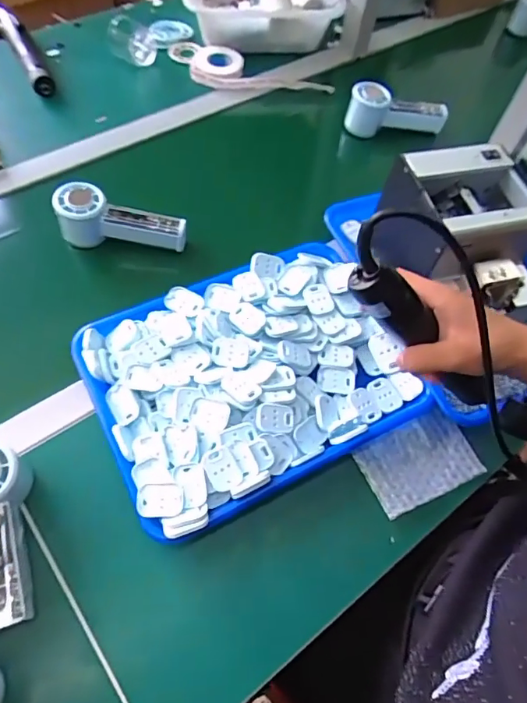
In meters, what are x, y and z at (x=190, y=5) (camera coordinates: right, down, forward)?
(-0.118, -0.563, 0.801)

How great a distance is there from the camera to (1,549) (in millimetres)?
415

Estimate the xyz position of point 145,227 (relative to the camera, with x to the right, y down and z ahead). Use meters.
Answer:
(-0.147, -0.155, 0.614)

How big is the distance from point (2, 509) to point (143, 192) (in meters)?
0.524

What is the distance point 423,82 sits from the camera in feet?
3.575

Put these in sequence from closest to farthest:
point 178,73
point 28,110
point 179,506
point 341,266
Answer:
point 179,506
point 341,266
point 28,110
point 178,73

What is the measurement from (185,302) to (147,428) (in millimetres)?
148

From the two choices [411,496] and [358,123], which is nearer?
[411,496]

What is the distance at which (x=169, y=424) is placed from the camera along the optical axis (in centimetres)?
49.4

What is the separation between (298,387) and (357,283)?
6.67 inches

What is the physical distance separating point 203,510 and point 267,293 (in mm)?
254

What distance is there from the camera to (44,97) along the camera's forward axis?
0.737 m

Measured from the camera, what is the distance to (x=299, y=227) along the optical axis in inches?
36.28

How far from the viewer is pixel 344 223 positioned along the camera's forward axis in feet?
2.242

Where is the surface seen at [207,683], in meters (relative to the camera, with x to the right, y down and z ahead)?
(-0.055, 0.326, 0.484)

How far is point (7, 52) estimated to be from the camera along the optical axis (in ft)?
2.580

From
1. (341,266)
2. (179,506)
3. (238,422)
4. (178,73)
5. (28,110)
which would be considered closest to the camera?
(179,506)

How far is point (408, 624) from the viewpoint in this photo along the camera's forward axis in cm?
45.7

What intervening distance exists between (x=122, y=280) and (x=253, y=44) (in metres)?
0.501

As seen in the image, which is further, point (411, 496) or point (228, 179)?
point (228, 179)

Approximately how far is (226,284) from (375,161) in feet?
1.385

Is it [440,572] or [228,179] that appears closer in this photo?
[440,572]

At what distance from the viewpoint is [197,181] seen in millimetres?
808
